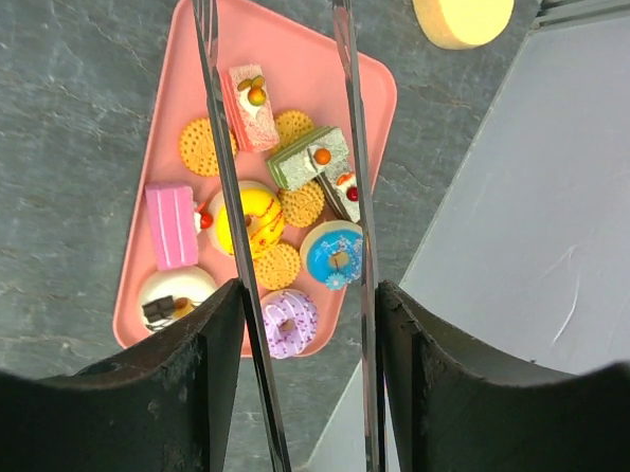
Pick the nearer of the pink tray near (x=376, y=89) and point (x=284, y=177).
point (x=284, y=177)
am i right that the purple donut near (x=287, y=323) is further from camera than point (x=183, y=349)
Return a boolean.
true
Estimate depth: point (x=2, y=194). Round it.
29 cm
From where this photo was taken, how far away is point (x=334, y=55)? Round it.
38 cm
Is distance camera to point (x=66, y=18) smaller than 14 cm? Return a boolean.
false
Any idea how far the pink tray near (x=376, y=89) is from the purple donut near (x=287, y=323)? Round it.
25 cm
